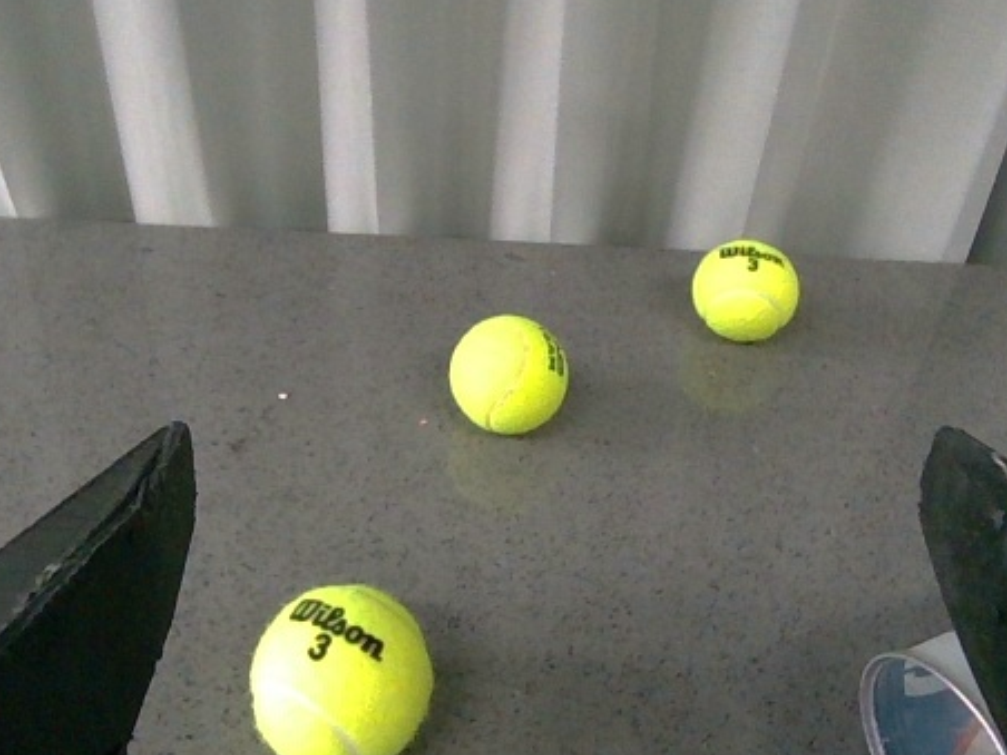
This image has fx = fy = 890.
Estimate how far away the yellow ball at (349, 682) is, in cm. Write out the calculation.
Physical size ≈ 6.6 cm
Edges: (250, 682), (431, 682)
Size in the image = 431 - 250 = 181 px
Depth = focal length × physical size / size in the image = 890 × 6.6 / 181 = 32.5 cm
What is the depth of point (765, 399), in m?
0.555
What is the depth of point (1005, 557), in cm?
8.5
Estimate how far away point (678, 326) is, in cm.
62.5
